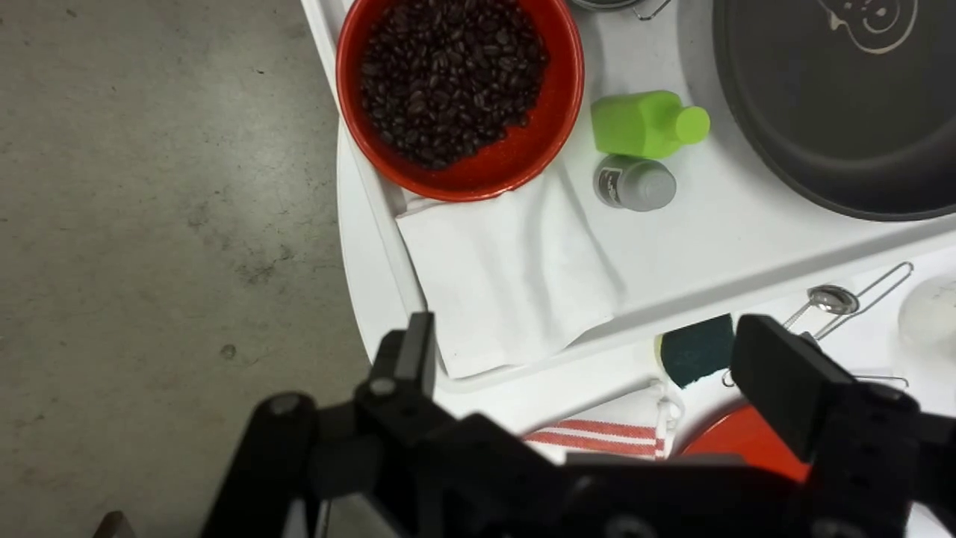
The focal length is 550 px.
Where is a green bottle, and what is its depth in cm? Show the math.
Position in the image: (645, 124)
Opposite edges: (647, 92), (655, 159)
Span in the image = sqrt((655 - 647)^2 + (159 - 92)^2) = 67 px
Actual span ≈ 4.2 cm
Depth = focal length * actual span / span in the image = 550 * 4.2 / 67 = 34.5 cm
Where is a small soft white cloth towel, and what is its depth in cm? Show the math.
Position in the image: (516, 281)
Opposite edges: (426, 300), (595, 244)
Span in the image = sqrt((595 - 426)^2 + (300 - 244)^2) = 178 px
Actual span ≈ 14.3 cm
Depth = focal length * actual span / span in the image = 550 * 14.3 / 178 = 44.2 cm
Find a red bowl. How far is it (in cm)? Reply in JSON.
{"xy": [509, 161], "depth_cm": 40.3}
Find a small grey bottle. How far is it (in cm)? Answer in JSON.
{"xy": [635, 185], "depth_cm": 37.7}
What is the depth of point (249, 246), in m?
1.186
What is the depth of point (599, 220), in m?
0.452
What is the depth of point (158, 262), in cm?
117.9
